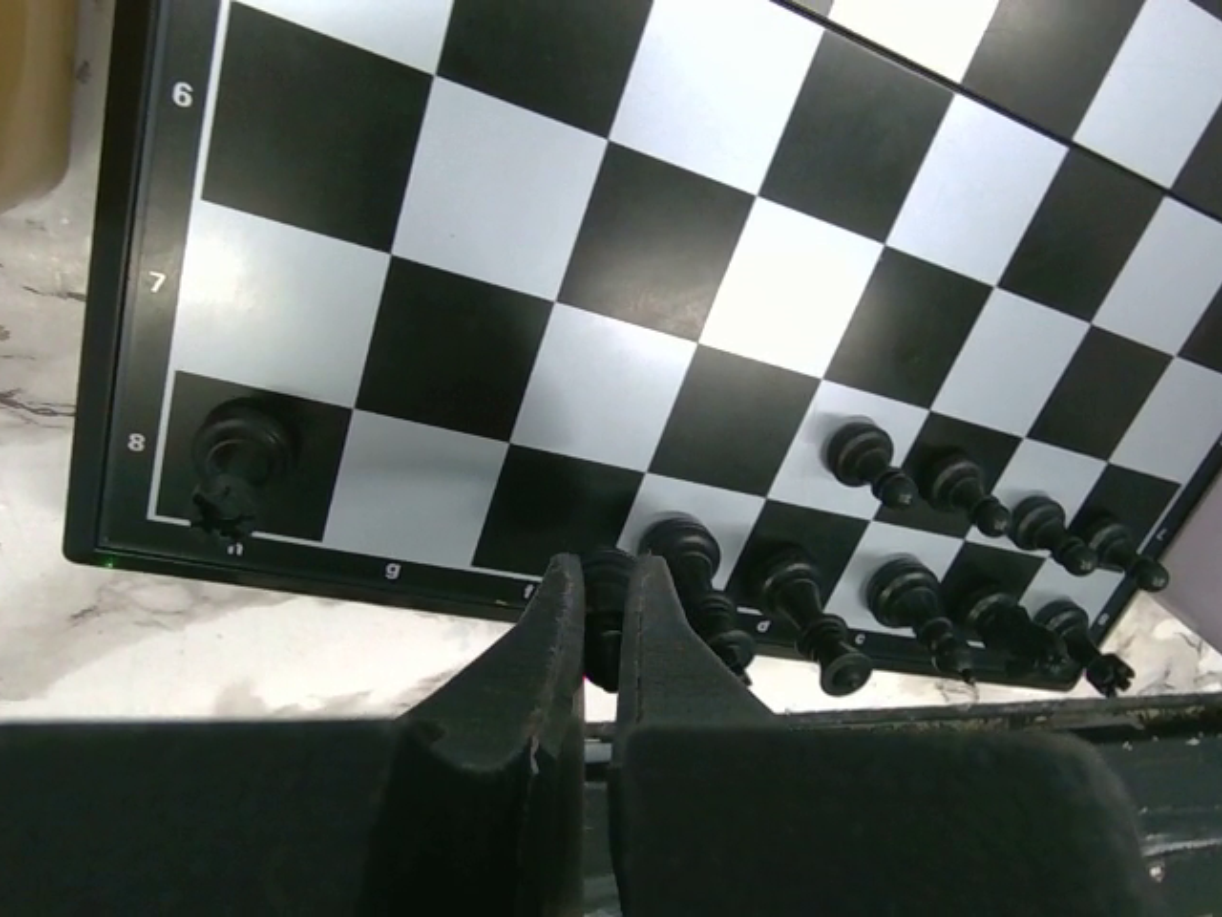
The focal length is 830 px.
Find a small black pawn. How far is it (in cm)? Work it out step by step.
Position in the image: (858, 447)
Edges: (831, 440), (916, 484)
Size in the image = √((916 - 831)² + (484 - 440)²) = 96 px
Actual size ≈ 2.2 cm
Depth = focal length × actual size / size in the image = 830 × 2.2 / 96 = 19.0 cm
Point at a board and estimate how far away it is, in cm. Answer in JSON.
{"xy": [577, 243], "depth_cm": 15.7}
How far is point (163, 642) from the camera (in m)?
0.193
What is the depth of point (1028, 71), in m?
0.164
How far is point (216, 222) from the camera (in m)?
0.140
